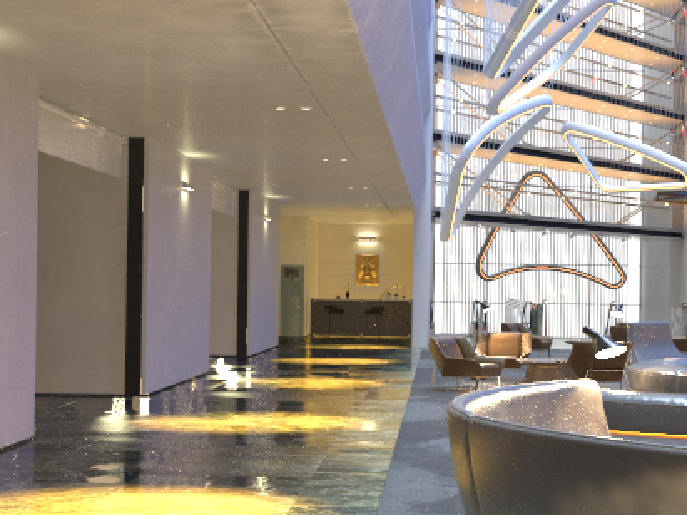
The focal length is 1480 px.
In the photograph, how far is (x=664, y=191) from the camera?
44.9 metres

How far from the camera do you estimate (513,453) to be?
5585 millimetres

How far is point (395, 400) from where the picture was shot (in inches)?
770

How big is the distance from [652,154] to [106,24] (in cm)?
3243

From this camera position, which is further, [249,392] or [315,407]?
[249,392]

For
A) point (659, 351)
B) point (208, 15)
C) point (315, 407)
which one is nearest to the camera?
point (208, 15)

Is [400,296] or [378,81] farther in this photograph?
[400,296]

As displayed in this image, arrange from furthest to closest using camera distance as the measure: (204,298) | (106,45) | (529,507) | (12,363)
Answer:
(204,298), (12,363), (106,45), (529,507)

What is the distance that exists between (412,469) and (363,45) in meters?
3.50

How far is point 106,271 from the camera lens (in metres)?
20.0

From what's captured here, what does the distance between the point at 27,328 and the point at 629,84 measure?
4825 centimetres

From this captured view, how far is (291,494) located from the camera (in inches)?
424

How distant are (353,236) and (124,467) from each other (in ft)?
116

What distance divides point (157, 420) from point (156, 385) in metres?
4.21

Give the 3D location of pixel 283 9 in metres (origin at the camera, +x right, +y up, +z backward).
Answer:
(-0.42, 1.75, -10.55)

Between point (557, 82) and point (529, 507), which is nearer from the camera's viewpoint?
point (529, 507)

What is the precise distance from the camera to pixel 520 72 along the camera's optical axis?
112 ft

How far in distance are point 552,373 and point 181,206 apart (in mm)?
6112

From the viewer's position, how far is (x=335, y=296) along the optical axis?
4751cm

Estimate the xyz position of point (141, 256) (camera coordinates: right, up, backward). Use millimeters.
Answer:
(-2663, 7, -19917)

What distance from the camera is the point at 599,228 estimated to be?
5759 centimetres

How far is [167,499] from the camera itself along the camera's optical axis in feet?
34.5

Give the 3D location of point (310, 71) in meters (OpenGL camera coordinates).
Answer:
(-0.30, 1.69, -13.57)
